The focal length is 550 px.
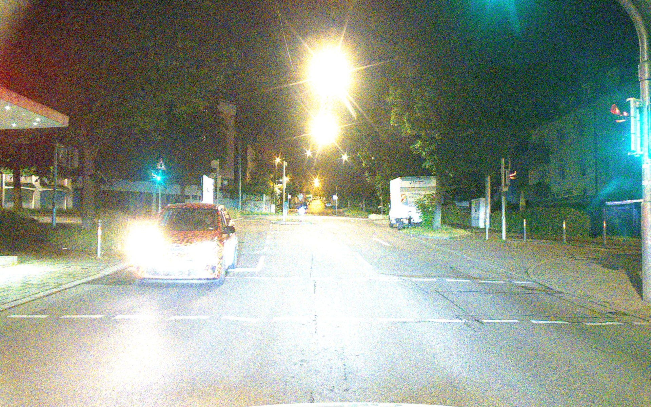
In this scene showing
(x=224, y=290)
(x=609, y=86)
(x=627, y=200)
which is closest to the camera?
(x=224, y=290)

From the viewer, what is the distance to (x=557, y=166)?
4274 centimetres

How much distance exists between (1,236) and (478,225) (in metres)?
24.3

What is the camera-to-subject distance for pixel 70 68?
15.7 metres

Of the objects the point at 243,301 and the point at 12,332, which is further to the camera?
the point at 243,301

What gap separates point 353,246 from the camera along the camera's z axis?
66.7 ft

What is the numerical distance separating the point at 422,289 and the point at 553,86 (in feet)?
69.7

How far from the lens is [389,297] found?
906 centimetres

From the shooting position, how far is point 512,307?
839 centimetres

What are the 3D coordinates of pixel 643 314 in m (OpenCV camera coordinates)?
(4.47, 1.56, 7.81)

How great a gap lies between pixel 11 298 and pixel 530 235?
905 inches

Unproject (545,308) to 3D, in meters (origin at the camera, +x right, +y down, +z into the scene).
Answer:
(3.27, 1.58, 8.35)

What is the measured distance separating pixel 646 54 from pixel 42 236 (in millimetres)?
19840

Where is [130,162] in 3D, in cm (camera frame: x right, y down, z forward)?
(-1575, -285, 4309)

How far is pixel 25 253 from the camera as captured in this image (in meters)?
14.2

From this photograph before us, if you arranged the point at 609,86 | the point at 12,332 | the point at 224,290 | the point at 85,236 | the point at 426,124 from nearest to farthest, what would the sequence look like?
the point at 12,332
the point at 224,290
the point at 85,236
the point at 426,124
the point at 609,86

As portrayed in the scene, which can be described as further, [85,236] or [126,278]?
[85,236]

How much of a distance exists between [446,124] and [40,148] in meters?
26.6

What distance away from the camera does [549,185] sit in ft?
144

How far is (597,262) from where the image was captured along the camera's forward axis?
45.9ft

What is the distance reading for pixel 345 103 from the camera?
149ft

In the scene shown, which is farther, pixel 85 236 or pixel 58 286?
pixel 85 236

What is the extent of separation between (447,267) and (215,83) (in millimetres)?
12710
